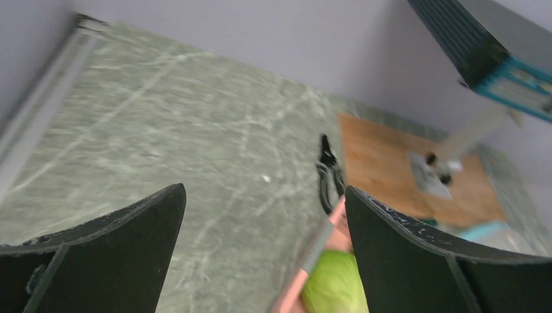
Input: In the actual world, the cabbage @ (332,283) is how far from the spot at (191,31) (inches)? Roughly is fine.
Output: Estimated: 20 in.
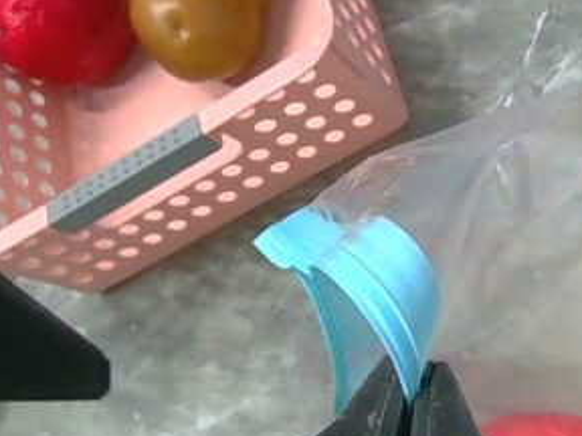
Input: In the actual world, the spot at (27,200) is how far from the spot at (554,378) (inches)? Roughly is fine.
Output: Estimated: 11 in.
